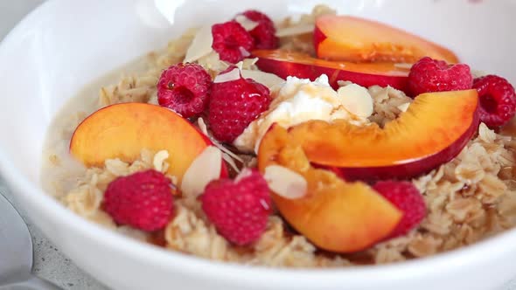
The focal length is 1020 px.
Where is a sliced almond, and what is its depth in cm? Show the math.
Position in the image: (202, 172)
Edge pixels: (184, 195), (218, 148)
Size in pixels = sqrt((218 - 184)^2 + (195 - 148)^2) = 58 px
Physical size: about 1.7 cm
Depth = focal length * physical size / size in pixels = 1020 * 1.7 / 58 = 29.9 cm
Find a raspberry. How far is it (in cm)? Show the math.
Position in the image: (238, 206)
Edge pixels: (237, 176), (241, 245)
Size in pixels = sqrt((241 - 237)^2 + (245 - 176)^2) = 69 px
Physical size: about 1.9 cm
Depth = focal length * physical size / size in pixels = 1020 * 1.9 / 69 = 28.1 cm
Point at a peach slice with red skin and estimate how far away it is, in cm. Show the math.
Position in the image: (393, 141)
Edge pixels: (308, 156), (477, 121)
Size in pixels = sqrt((477 - 308)^2 + (156 - 121)^2) = 173 px
Physical size: about 5.4 cm
Depth = focal length * physical size / size in pixels = 1020 * 5.4 / 173 = 31.8 cm
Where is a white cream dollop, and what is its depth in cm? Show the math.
Position in the image: (296, 109)
Edge pixels: (233, 142), (340, 95)
Size in pixels = sqrt((340 - 233)^2 + (142 - 95)^2) = 117 px
Physical size: about 3.8 cm
Depth = focal length * physical size / size in pixels = 1020 * 3.8 / 117 = 33.1 cm
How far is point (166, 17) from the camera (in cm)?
41.8
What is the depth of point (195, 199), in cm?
30.5
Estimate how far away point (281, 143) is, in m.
0.313
